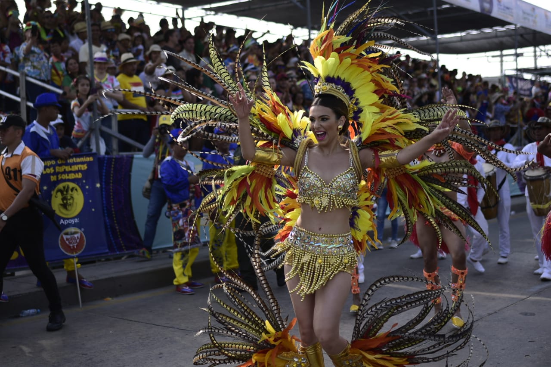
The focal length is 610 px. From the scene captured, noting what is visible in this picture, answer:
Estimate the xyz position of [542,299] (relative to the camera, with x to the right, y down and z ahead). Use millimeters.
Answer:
(2968, 1287, 6773)

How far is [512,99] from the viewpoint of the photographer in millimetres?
19781

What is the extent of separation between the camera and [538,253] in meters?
8.13

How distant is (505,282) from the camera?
7.67m

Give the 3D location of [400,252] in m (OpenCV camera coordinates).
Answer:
(2.08, 1.14, 10.12)

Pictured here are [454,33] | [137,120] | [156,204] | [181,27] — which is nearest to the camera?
[156,204]

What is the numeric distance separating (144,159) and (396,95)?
5.46m

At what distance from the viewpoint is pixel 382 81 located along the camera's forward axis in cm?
430

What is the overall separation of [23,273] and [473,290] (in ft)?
18.9

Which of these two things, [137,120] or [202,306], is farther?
[137,120]

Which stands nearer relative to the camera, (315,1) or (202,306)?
(202,306)

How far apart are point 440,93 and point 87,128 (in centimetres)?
837

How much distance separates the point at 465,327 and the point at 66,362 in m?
3.17

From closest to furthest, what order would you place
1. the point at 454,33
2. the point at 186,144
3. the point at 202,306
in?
the point at 186,144 → the point at 202,306 → the point at 454,33

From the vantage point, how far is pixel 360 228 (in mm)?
4352

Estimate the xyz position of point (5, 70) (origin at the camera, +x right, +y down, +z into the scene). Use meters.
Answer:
(-4.09, -1.71, 9.23)

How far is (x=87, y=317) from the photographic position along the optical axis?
6.56 metres

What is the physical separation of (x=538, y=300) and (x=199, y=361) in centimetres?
426

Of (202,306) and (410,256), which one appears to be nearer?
(202,306)

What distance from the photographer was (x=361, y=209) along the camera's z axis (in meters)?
4.41

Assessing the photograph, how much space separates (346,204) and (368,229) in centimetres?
59

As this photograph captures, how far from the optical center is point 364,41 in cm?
435

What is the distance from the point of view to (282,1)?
1211cm
